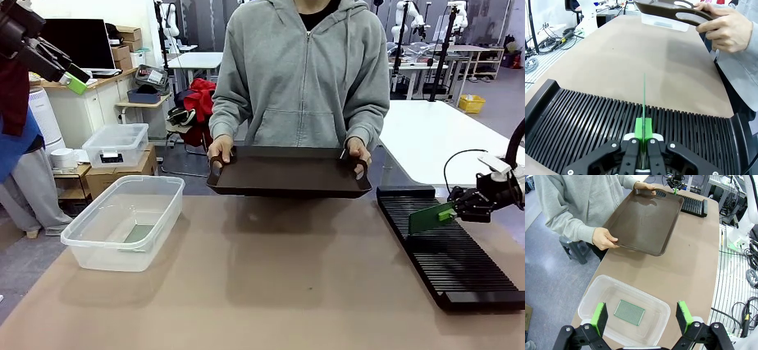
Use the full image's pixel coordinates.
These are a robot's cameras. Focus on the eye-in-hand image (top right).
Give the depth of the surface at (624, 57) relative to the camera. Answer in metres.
About 0.440 m from the camera.
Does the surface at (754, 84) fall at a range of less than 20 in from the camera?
Yes.
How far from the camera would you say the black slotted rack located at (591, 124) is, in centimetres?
I'd say 22.5 cm.
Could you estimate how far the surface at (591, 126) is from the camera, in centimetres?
Maybe 22.1 cm.
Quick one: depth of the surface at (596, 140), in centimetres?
It's roughly 20.6 cm from the lens.
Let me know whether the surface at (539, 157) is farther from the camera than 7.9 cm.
Yes.
